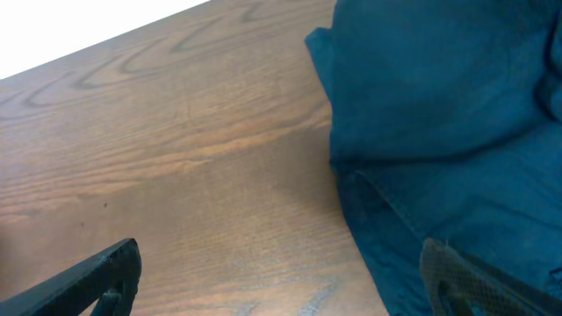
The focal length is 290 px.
Q: Distance from pixel (341, 229) to pixel (90, 160)? I need it in cm. A rough figure will do.
A: roughly 38 cm
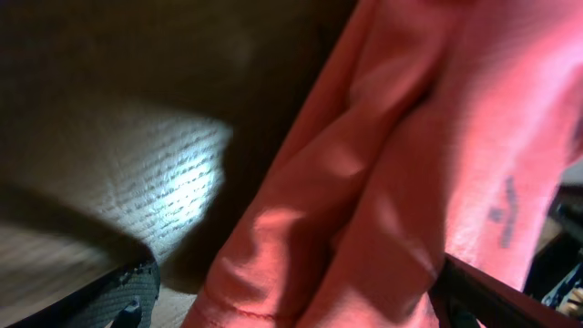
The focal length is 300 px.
Q: Distance from pixel (63, 121) to pixel (217, 89)? I need it in cm. A rough figure will do.
A: roughly 4 cm
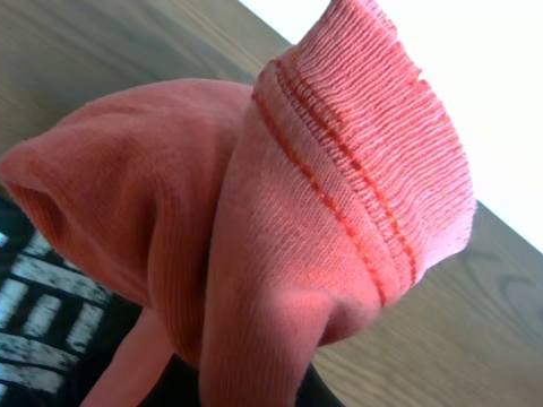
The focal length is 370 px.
Q: Distance from pixel (480, 227) to pixel (39, 50)? I need it in cm. A rough figure will do.
A: roughly 56 cm
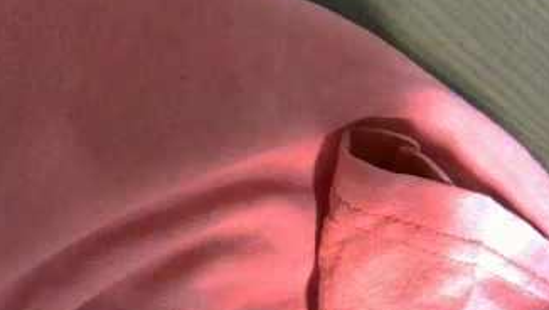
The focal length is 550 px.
Q: Distance from pixel (283, 256) to pixel (379, 283)? I need it in cm. A rough figure will do.
A: roughly 3 cm
